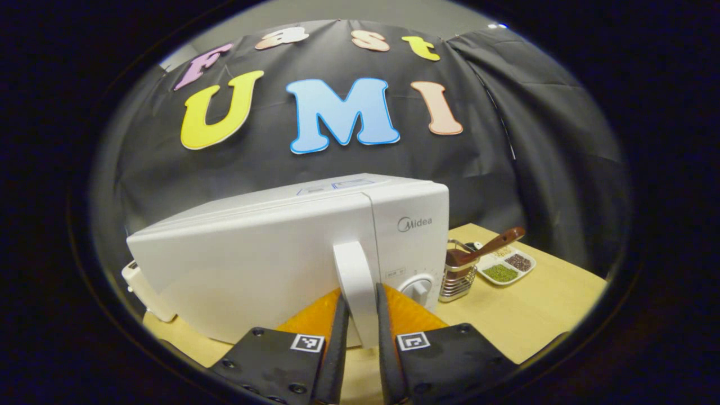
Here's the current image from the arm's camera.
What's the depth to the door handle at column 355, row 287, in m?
~0.11 m
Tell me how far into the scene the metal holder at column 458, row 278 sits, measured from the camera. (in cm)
~26 cm
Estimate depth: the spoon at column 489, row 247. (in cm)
~22 cm
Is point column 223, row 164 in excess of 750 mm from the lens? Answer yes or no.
no
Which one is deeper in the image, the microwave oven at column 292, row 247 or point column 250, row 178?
point column 250, row 178
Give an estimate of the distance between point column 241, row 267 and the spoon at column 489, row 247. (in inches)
~12 in
